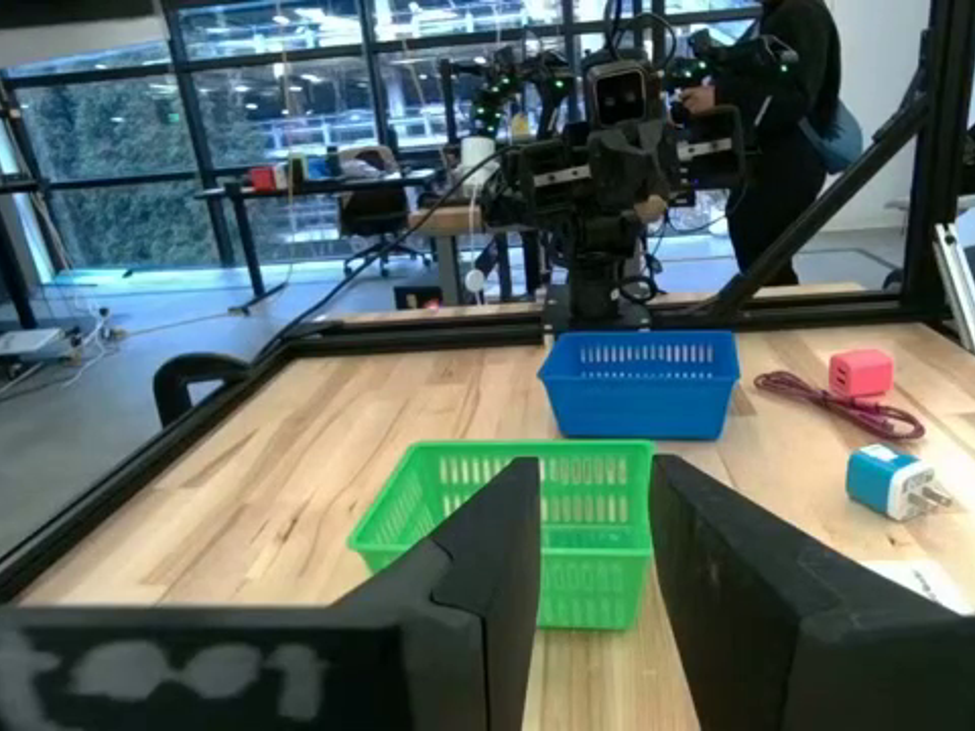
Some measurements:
For the arm to point straight at the green bin seen at (573, 577), its up/down shift in the gripper's own frame is 14.3 cm down.
For the fingertips to be even with the green bin seen at (573, 577), the arm must advance 16.4 cm.
